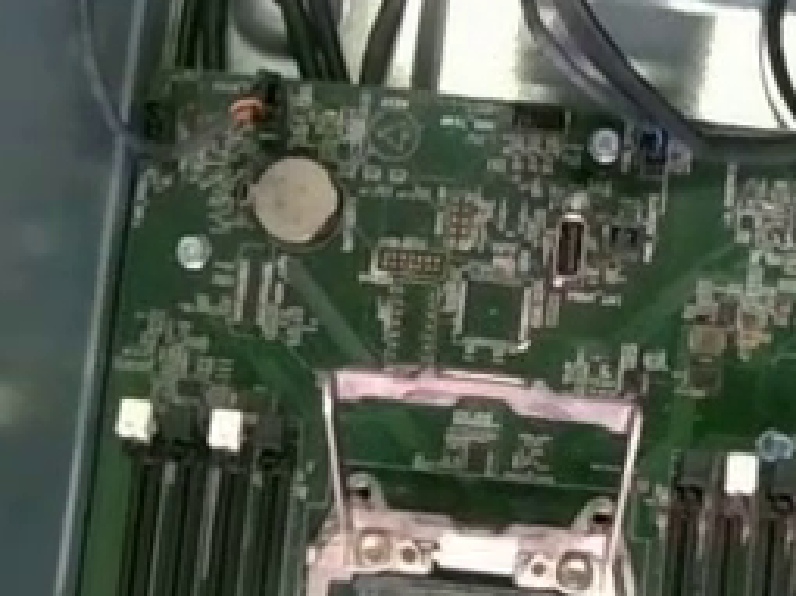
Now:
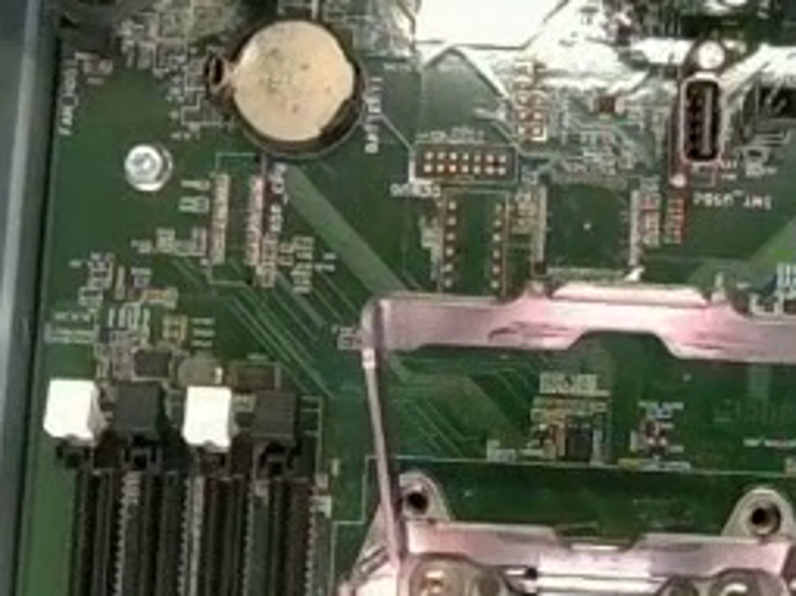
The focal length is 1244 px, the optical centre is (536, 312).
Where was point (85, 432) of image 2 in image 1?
[142, 434]
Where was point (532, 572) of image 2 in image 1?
[436, 545]
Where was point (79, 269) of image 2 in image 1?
[142, 320]
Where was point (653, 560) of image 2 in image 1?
[520, 542]
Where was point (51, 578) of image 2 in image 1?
[112, 531]
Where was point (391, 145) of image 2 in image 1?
[361, 246]
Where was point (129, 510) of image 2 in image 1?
[168, 488]
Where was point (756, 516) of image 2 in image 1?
[596, 518]
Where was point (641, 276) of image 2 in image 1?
[527, 347]
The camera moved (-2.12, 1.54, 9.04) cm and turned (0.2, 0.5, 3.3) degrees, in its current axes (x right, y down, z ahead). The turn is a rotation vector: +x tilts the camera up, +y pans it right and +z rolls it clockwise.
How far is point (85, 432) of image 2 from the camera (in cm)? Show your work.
In image 1: (142, 434)
Lens distortion: small
Without the rotation = (142, 434) rotated by (-0.2, -0.5, -3.3) degrees = (138, 462)
Shift in x = 138 − 85 = 53 px
Pixels from centre = 138 − 536 = -398 px
Depth = (focal length × move right − pixels from centre × move ahead) ÷ shift = (1244 × (-2.12) − (-398) × 9.04) ÷ 53 = (-2637.28 − (-3597.92)) ÷ 53 = 960.64 ÷ 53 = 18.1 cm
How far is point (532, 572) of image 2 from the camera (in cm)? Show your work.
In image 1: (436, 545)
Lens distortion: small
Without the rotation = (436, 545) rotated by (-0.2, -0.5, -3.3) degrees = (439, 555)
Shift in x = 439 − 532 = -93 px
Pixels from centre = 439 − 536 = -97 px
Depth = (focal length × move right − pixels from centre × move ahead) ÷ shift = (1244 × (-2.12) − (-97) × 9.04) ÷ (-93) = (-2637.28 − (-876.88)) ÷ (-93) = -1760.4 ÷ (-93) = 18.9 cm
